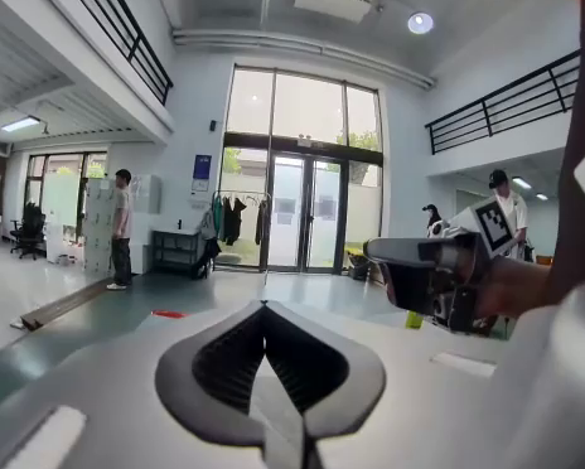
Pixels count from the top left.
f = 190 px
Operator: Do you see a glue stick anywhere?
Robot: No
Operator: Guess how far the surface at (318, 46) is from the lens. Use meters. Round it. Just the number.
Robot: 2.8
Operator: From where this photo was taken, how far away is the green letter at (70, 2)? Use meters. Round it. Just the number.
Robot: Not in the image
Operator: Give a pixel on the hall, and its distance along the optical axis in meters.
Robot: (120, 230), 1.7 m
